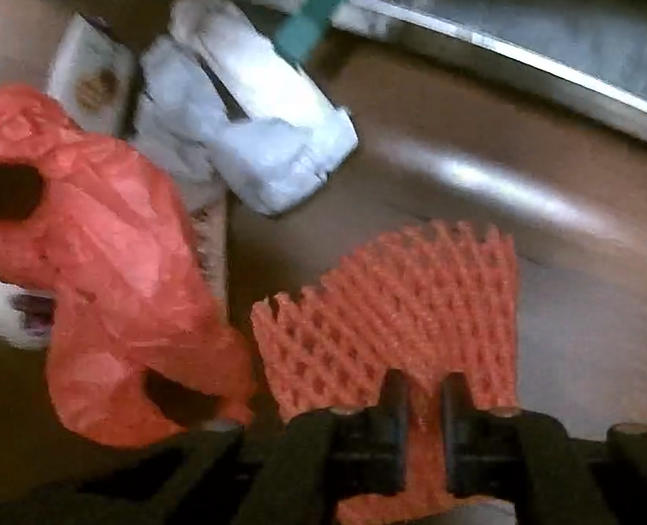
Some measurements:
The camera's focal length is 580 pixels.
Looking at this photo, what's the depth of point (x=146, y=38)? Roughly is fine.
0.37 meters
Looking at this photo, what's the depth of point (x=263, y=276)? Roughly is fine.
0.34 meters
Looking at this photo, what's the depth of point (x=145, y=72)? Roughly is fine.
0.32 meters
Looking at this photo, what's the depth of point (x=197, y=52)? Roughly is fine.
0.33 meters
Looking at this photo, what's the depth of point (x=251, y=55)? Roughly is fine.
0.33 meters
